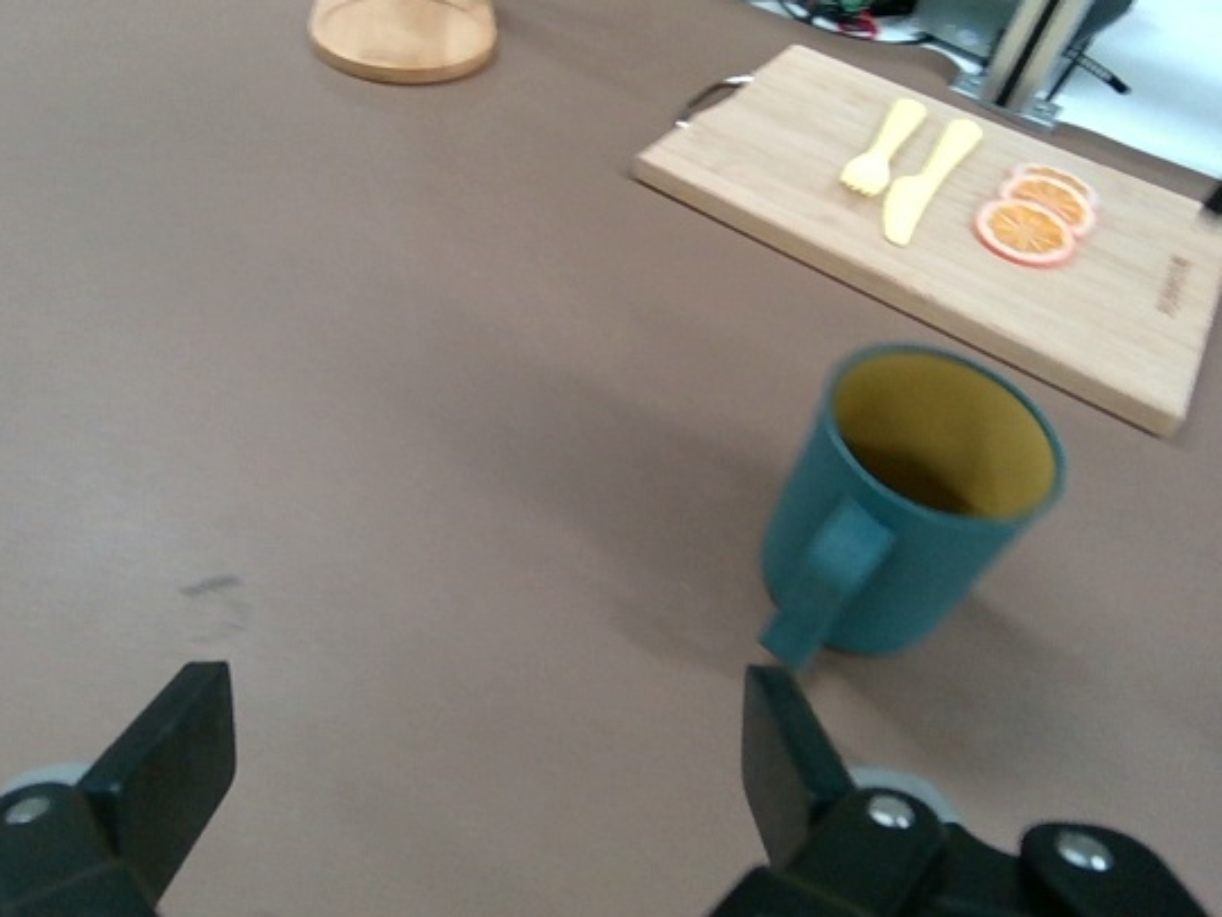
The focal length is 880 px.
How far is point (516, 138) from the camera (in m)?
0.583
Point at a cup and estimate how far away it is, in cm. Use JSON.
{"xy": [929, 464], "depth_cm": 34.9}
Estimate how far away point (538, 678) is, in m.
0.324
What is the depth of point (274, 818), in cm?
28.1
